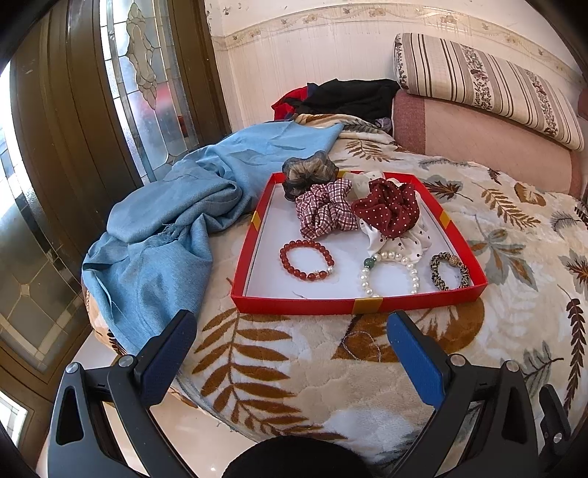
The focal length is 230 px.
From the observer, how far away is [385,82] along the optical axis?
0.628m

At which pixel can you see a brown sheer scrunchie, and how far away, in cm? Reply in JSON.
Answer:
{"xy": [308, 172], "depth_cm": 30.4}

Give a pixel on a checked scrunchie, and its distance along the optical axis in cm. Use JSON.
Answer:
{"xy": [325, 211], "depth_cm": 26.8}

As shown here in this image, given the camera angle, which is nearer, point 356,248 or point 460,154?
point 356,248

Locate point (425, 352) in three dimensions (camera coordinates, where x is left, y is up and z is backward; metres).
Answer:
(-0.052, -0.041, -0.070)

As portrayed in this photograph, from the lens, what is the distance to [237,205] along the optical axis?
0.329 m

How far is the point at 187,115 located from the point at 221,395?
1.102 meters

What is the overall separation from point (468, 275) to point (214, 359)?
28.2 centimetres

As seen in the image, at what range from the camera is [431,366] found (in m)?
0.062

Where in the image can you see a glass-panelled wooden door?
(74, 146)

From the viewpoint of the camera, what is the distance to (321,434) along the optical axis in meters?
0.135

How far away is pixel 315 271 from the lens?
0.241 meters

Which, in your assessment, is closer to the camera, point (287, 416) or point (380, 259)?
point (287, 416)

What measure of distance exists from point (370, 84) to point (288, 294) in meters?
0.821

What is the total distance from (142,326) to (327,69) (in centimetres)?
107.2

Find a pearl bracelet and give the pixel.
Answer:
[391, 274]

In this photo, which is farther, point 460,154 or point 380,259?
point 460,154

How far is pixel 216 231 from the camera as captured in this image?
31.7 centimetres

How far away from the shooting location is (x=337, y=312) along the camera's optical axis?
0.652 ft

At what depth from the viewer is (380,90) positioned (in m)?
0.621

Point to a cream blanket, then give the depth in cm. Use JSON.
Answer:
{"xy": [294, 367], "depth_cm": 17.3}

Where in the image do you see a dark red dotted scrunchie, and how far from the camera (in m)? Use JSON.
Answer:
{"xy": [387, 207], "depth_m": 0.220}

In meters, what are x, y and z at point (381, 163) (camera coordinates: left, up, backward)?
(-0.206, 0.194, -0.474)
